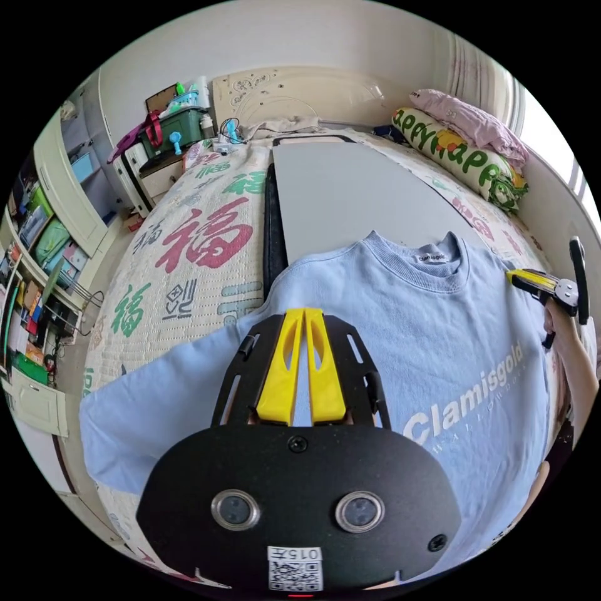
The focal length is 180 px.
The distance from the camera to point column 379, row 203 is 0.455 m.
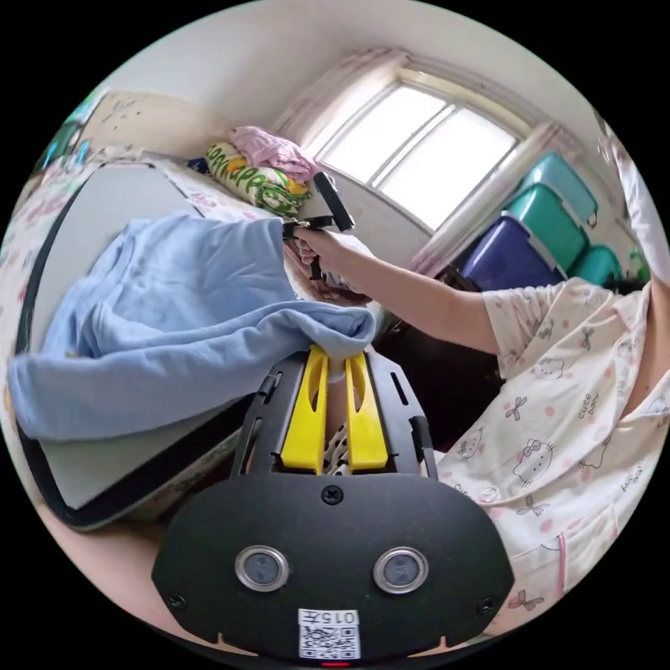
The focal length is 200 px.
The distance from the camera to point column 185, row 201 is 0.786 m.
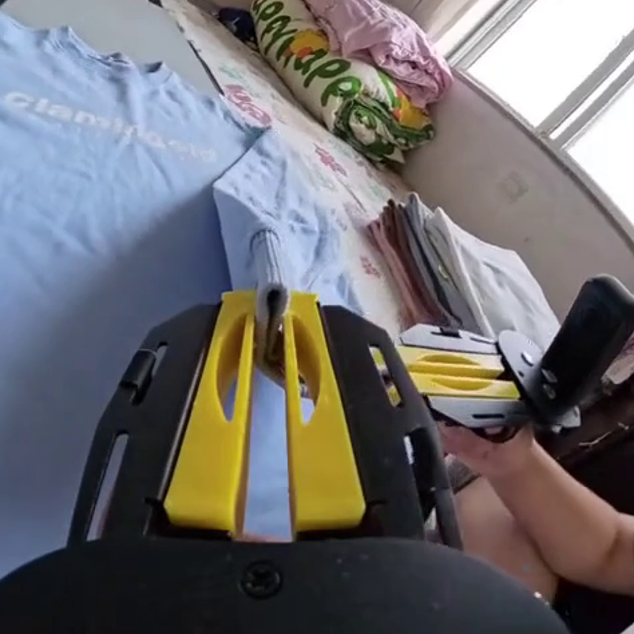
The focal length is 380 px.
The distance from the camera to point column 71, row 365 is 0.283 m.
